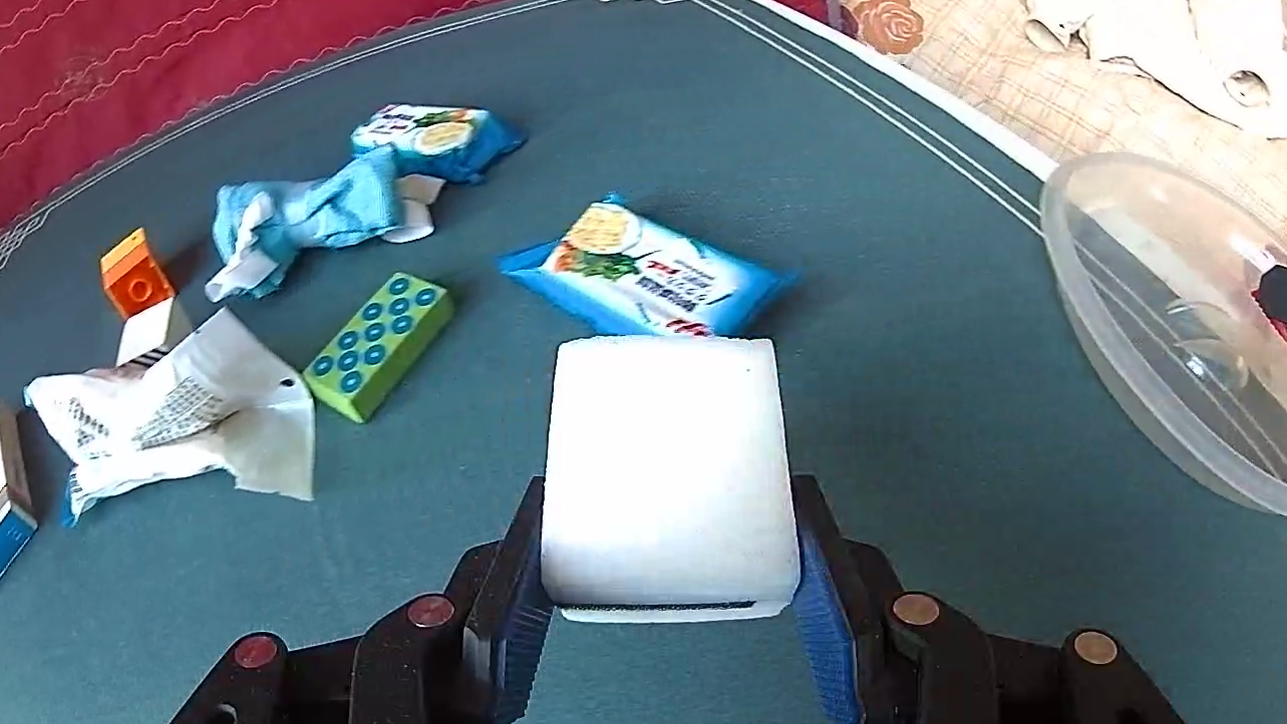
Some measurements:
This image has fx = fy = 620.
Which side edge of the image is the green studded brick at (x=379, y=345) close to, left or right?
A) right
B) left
B) left

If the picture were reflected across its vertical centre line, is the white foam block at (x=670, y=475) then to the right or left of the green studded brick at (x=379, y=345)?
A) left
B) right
A) left

